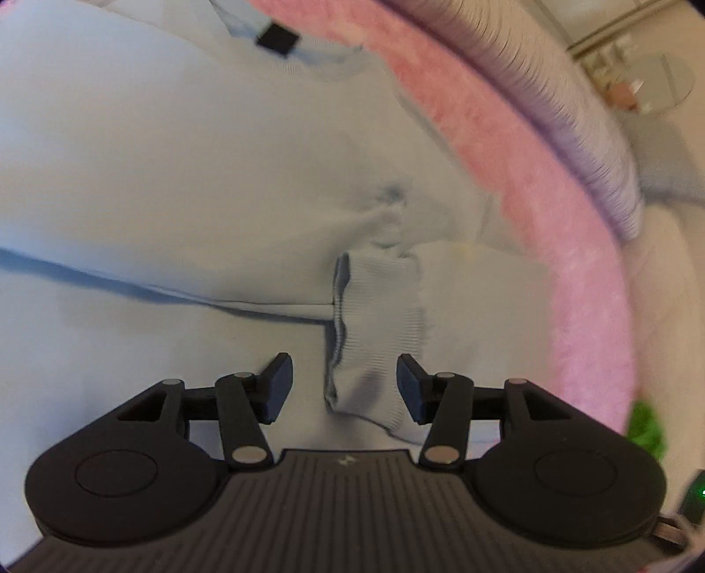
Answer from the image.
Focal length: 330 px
Is the distance from the camera to the surface at column 378, row 180 smaller than the distance from the camera to the surface at column 604, row 180? (yes/no)
yes

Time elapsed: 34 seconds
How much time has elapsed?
34 seconds have elapsed.

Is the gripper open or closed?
It is open.

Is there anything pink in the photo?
Yes, there is a pink area beyond the garment.

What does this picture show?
A black gripper is held over a pale long-sleeved garment laid out on a light surface, with pink fabric and a pillow-like object behind it.

Which one's nearer, the light blue sweatshirt at column 154, row 176 or the surface at column 556, row 151?
the light blue sweatshirt at column 154, row 176

